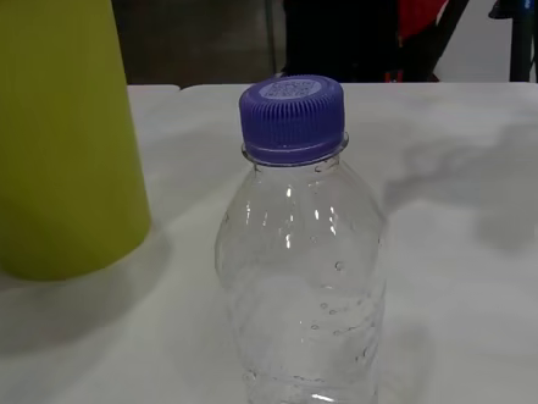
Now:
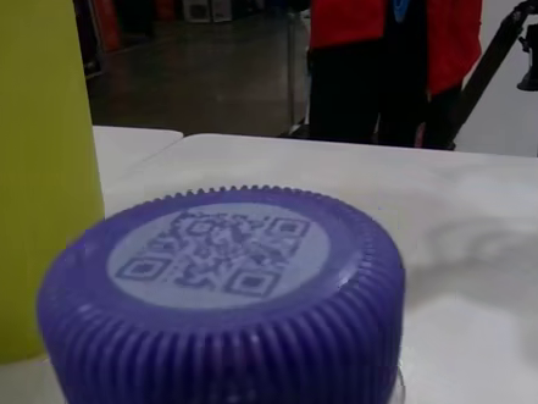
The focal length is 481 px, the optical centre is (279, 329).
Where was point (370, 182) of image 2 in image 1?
[352, 116]
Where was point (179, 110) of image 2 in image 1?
[159, 66]
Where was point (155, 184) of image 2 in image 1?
[163, 134]
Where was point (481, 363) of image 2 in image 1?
[444, 245]
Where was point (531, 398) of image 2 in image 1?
[480, 265]
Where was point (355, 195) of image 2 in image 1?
hidden
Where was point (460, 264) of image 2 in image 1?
[429, 176]
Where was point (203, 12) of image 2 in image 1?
out of view
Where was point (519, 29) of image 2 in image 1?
out of view
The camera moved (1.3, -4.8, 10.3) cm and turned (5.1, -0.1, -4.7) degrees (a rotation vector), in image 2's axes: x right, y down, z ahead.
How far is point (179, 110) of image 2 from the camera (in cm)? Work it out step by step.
Same point in image 1: (159, 66)
Lens distortion: small
Corrected for the turn = (159, 66) rotated by (-5.1, 0.1, 4.7) degrees = (184, 111)
Disparity in x = 184 - 179 = 5 px, too small to triangulate
Depth: about 338.7 cm
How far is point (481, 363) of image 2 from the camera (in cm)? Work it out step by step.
Same point in image 1: (444, 245)
Lens distortion: small
Corrected for the turn = (444, 245) rotated by (-5.1, 0.1, 4.7) degrees = (448, 302)
Disparity in y = 302 - 363 = -61 px
Pixels from centre = 302 - 329 = -27 px
Depth = (focal length * move down - pixels from centre * move ahead) / disparity = (481 * (-4.8) - (-27) * 10.3) / (-61) = (-2308.8 - (-278.1)) / (-61) = -2030.7 / (-61) = 33.3 cm
